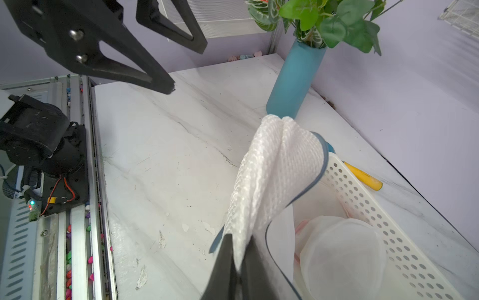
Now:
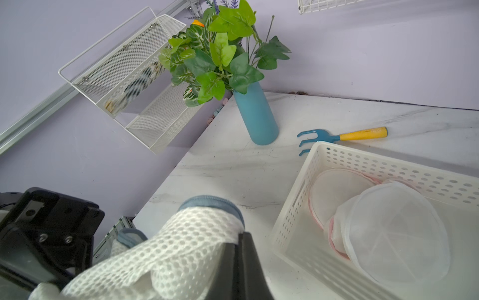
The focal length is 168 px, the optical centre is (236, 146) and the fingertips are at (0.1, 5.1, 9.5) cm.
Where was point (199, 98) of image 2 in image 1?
[284, 9]
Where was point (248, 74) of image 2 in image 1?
[350, 29]
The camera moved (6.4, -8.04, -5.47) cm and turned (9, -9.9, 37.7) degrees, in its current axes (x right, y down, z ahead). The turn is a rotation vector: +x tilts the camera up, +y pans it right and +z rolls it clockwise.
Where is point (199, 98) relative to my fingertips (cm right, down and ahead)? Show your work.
Match in image 1: (284, 9)
Lens distortion: small
Corrected for the turn = (284, 9) rotated by (-9, 9.9, -37.7) degrees = (228, 36)
Disparity in y = 36 - 98 = -62 px
Pixels from centre = 36 - 146 = -110 px
Depth = (focal length * move down - pixels from centre * move ahead) / disparity = (168 * (-8.04) - (-110) * (-5.47)) / (-62) = (-1350.72 - 601.7) / (-62) = -1952.42 / (-62) = 31.5 cm
Right of the camera: about -6.9 cm
Down from the camera: about -8.4 cm
Offset = (right, down, depth) - fingertips = (-6.9, -8.4, 31.5) - (0.1, 5.1, 9.5) = (-7.0, -13.5, 22.0) cm
If I closed now, would that point be between the fingertips? no
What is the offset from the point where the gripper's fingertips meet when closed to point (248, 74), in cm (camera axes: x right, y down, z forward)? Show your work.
Match in image 1: (350, 29)
Lens distortion: small
Corrected for the turn = (350, 29) rotated by (-9, 9.9, -37.7) degrees = (288, 5)
Disparity in y = 5 - 74 = -69 px
Pixels from centre = 5 - 146 = -141 px
Depth = (focal length * move down - pixels from centre * move ahead) / disparity = (168 * (-8.04) - (-141) * (-5.47)) / (-69) = (-1350.72 - 771.27) / (-69) = -2121.99 / (-69) = 30.8 cm
Right of the camera: about 2.1 cm
Down from the camera: about -12.2 cm
Offset = (right, down, depth) - fingertips = (2.1, -12.2, 30.8) - (0.1, 5.1, 9.5) = (2.0, -17.3, 21.3) cm
If I closed now, would that point be between the fingertips? no
